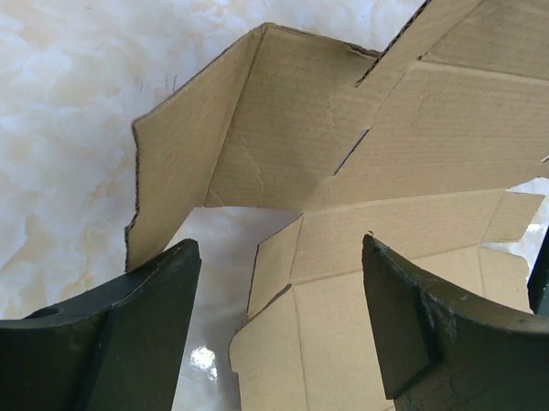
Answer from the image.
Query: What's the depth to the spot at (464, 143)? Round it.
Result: Its depth is about 0.18 m.
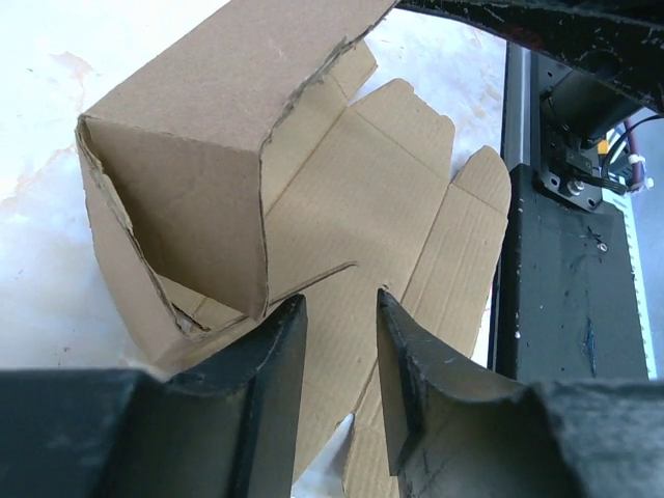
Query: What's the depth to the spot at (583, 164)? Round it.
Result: Its depth is about 0.34 m.
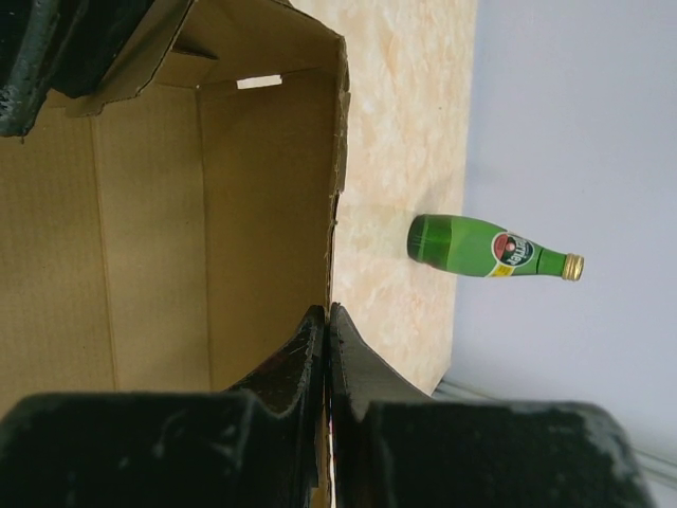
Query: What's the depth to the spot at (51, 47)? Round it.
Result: Its depth is about 0.09 m.
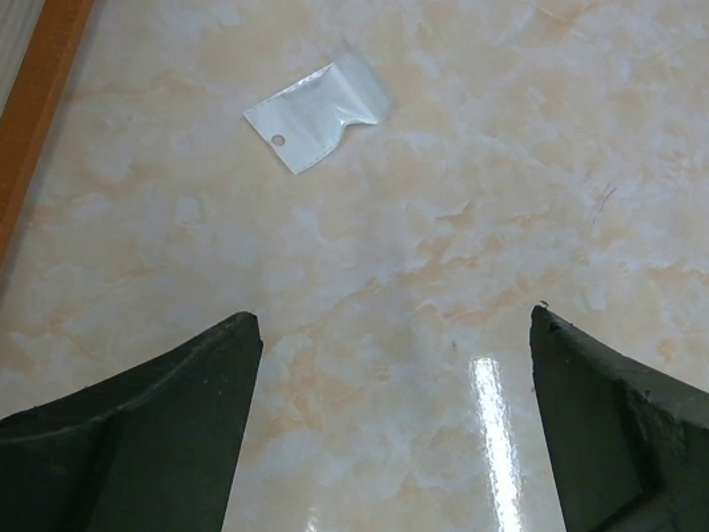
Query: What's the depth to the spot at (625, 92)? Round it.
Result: Its depth is about 0.36 m.
